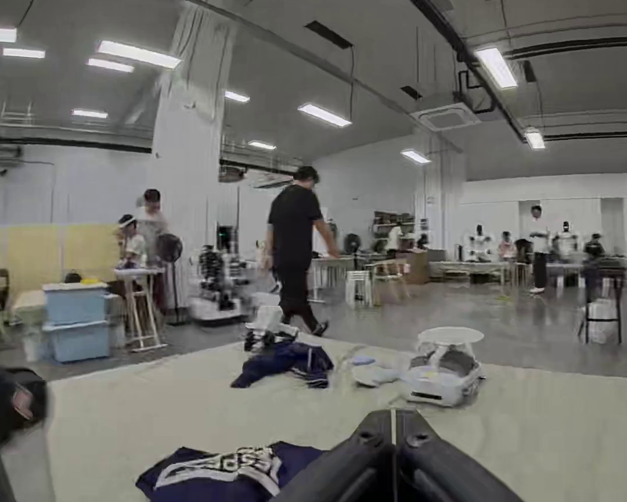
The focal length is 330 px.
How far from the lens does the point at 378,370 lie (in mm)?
921

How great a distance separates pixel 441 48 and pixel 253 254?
5.424 meters

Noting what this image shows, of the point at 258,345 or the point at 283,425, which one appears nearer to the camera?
the point at 283,425

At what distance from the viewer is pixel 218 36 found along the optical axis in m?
4.646

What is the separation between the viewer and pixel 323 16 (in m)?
5.342

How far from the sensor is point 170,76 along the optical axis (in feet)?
14.282

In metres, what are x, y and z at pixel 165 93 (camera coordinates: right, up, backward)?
(-2.305, 2.300, -4.370)

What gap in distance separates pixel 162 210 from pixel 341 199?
5.069 metres

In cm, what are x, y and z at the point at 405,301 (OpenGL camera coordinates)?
(149.4, -82.6, -521.4)

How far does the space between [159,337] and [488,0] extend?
22.770ft

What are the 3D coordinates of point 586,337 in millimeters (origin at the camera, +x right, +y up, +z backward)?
(2384, -767, -2152)

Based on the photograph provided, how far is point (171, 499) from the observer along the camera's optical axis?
33.3 centimetres

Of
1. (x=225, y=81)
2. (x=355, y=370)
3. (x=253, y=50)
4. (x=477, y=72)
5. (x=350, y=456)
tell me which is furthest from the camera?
(x=253, y=50)

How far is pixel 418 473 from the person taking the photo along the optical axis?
70 millimetres

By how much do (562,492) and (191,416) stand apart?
2.592 ft

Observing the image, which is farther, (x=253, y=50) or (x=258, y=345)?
(x=253, y=50)

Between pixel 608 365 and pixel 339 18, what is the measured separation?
22.176 ft

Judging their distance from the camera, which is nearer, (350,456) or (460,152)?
(350,456)

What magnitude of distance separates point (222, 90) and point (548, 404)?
5.514 metres

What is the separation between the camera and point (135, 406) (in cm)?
75.9

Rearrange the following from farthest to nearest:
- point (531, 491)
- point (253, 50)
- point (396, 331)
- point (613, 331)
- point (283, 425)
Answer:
point (253, 50), point (396, 331), point (613, 331), point (283, 425), point (531, 491)

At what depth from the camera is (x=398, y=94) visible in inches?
296.09

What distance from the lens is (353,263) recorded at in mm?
5718
